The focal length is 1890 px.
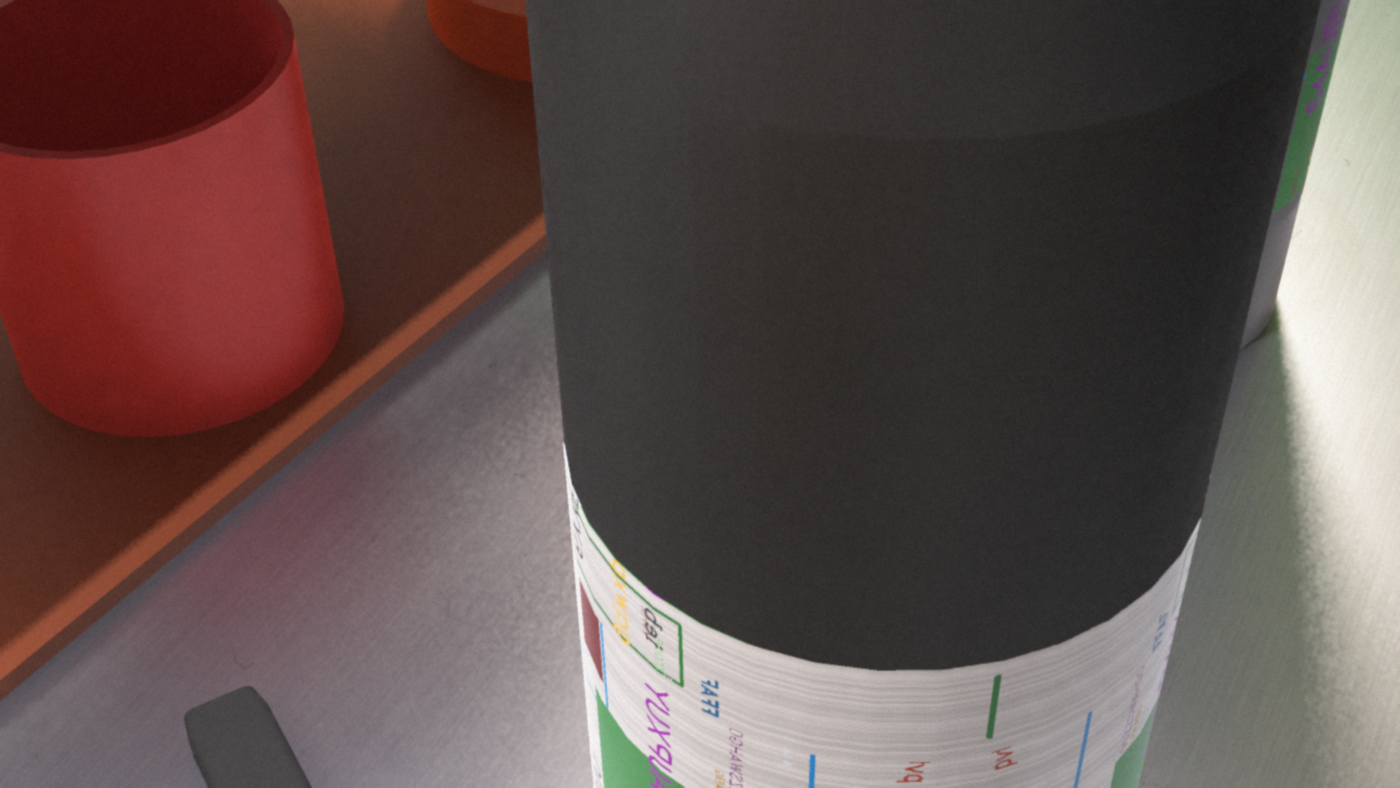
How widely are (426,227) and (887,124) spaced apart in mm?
379

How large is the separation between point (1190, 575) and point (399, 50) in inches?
12.28

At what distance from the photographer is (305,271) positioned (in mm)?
478

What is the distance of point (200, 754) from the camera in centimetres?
40.2

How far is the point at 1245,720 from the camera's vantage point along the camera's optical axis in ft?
1.357

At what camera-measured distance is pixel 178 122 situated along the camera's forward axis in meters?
0.514

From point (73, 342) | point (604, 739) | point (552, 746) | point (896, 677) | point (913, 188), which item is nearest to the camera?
point (913, 188)

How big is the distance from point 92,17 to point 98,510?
12.9 centimetres

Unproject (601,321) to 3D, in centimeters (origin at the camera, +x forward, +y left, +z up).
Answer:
(21.4, 1.1, 0.8)

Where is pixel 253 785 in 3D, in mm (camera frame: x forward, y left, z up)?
(394, 93, -82)

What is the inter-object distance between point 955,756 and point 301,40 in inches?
17.43

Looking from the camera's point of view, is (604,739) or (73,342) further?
(73,342)

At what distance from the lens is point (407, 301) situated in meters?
0.517

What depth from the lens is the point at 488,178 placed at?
1.834ft

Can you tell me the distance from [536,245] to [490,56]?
91 millimetres

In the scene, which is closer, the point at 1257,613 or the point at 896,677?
the point at 896,677

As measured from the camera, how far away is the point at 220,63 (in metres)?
0.498

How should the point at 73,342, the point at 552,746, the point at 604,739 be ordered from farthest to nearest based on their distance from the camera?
the point at 73,342 > the point at 552,746 > the point at 604,739

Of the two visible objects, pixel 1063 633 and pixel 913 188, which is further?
pixel 1063 633

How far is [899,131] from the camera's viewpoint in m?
0.175

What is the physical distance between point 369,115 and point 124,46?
101 millimetres

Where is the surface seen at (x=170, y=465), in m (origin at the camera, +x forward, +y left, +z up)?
(0.471, 0.132, -0.018)

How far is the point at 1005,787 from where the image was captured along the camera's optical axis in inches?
9.72
